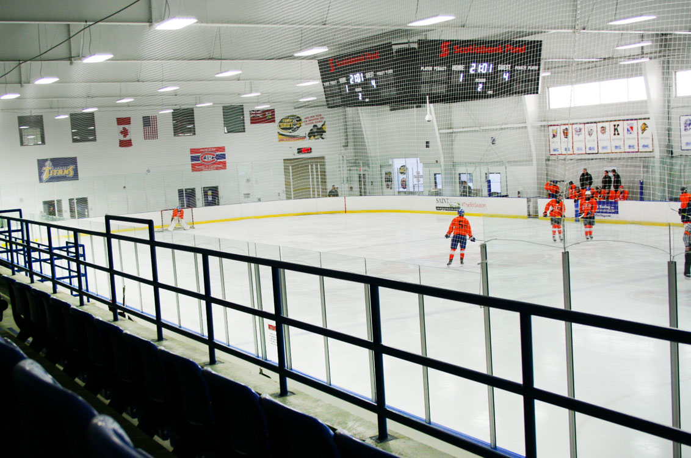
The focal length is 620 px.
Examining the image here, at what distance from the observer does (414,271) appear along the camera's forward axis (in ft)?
20.9

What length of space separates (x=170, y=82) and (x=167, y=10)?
43.0 ft

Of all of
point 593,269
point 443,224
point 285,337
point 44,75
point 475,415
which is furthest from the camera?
point 443,224

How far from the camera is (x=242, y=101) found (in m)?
33.2

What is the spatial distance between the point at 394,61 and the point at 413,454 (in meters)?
13.9

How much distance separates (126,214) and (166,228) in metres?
2.19

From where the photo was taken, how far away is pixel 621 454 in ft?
18.8

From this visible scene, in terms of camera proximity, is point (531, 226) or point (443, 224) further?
point (443, 224)

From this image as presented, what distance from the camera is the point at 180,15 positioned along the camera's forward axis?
13617 millimetres

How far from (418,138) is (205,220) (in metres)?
11.4

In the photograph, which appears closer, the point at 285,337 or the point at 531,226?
the point at 285,337

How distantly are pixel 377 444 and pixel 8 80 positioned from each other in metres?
22.4

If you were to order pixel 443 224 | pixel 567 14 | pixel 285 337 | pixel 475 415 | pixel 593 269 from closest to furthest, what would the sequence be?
pixel 285 337
pixel 475 415
pixel 593 269
pixel 567 14
pixel 443 224

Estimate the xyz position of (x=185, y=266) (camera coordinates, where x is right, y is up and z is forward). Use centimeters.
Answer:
(-271, -63, 1039)

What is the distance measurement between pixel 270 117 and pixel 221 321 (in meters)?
24.4

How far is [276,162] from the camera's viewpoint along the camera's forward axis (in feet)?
109

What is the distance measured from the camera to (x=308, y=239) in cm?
2267

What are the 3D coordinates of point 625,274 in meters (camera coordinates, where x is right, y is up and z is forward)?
(6.15, -1.00, 13.52)

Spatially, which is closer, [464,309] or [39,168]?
[464,309]

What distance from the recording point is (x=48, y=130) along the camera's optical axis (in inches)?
1158

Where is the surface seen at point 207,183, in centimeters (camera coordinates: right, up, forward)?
(-712, 235, 3184)

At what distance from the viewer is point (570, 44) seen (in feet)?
69.6

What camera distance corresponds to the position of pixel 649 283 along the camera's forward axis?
12.7 metres
